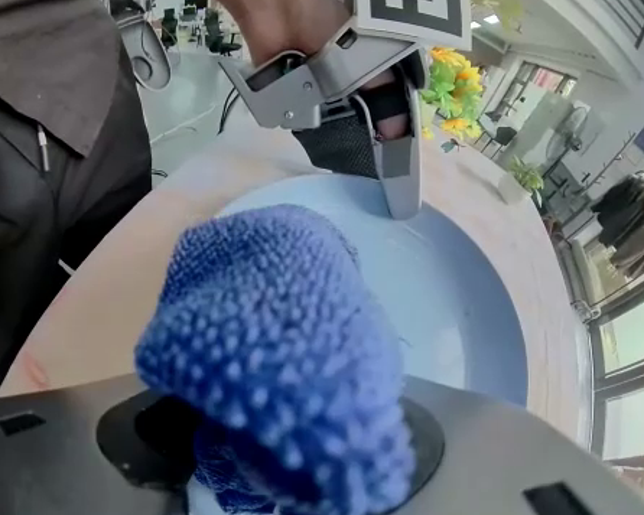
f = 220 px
1. Need depth of the plate seen at (465, 302) from the camera. In inches, please.
7.0 in
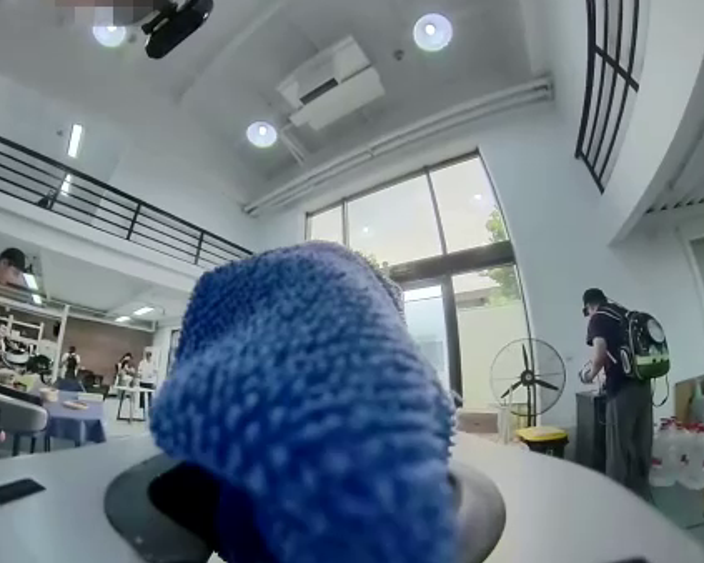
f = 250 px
2. Need depth of the spot at pixel (368, 200) from the camera. In inches, please.
186.6 in
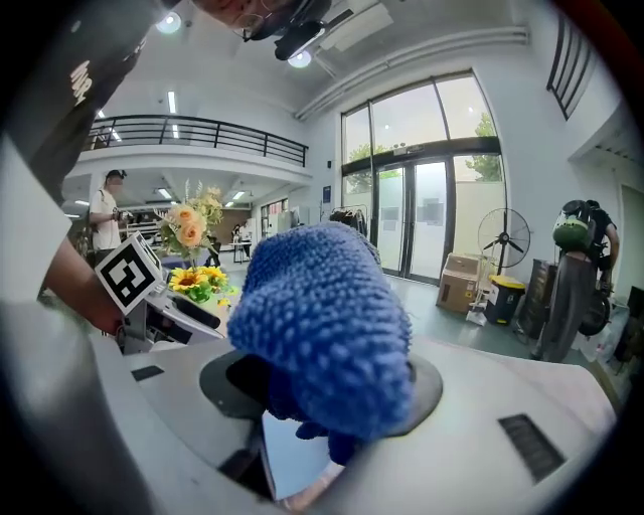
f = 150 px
3. Need depth of the spot at pixel (416, 302) from the camera. In inches, please.
87.8 in
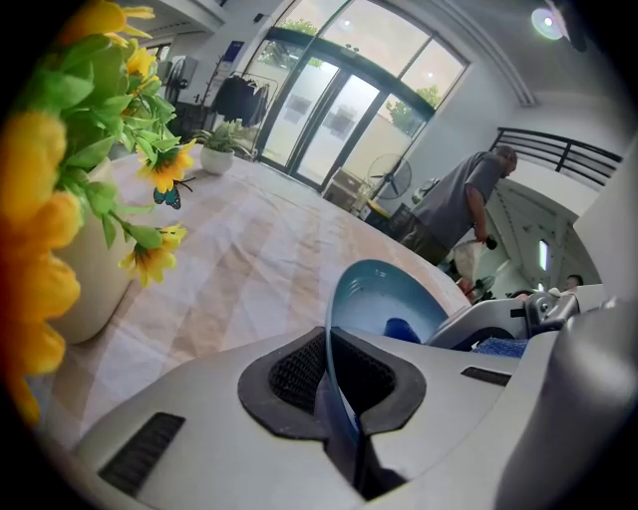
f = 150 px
4. Need depth of the spot at pixel (225, 236) from the camera. In inches, please.
5.7 in
